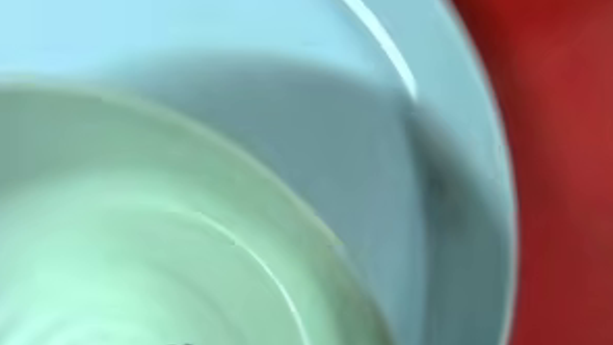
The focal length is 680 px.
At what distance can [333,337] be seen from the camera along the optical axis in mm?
147

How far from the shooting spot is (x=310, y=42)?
0.151m

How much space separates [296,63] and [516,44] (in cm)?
5.3

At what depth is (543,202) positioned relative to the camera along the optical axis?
15.4 cm

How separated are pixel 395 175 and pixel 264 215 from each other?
29 mm

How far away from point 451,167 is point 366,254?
2.7cm

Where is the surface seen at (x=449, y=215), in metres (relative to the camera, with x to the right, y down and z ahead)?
(0.031, 0.009, 0.143)

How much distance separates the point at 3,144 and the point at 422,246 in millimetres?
87

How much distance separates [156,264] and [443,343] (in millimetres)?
63

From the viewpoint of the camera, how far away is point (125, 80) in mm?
155

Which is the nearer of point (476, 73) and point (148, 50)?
point (476, 73)

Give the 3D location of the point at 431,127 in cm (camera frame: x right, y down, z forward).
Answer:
(2.7, -1.0, 14.3)

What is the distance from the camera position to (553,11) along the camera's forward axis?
156 millimetres

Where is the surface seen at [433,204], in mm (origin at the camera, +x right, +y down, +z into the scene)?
(28, 7, 146)

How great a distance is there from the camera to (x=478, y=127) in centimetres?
13.5

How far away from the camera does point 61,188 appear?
0.150 metres

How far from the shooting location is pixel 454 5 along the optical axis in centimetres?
15.7

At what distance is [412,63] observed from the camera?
14.3 cm
